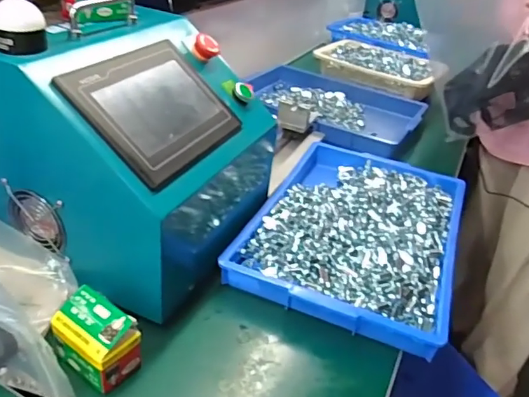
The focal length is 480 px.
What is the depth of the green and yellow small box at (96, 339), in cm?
50.9
